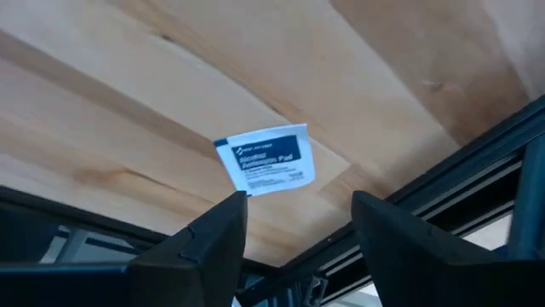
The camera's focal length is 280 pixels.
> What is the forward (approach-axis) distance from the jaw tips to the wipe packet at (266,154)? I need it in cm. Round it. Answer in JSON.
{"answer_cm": 6}
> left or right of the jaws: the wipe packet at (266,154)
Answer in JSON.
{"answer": "left"}
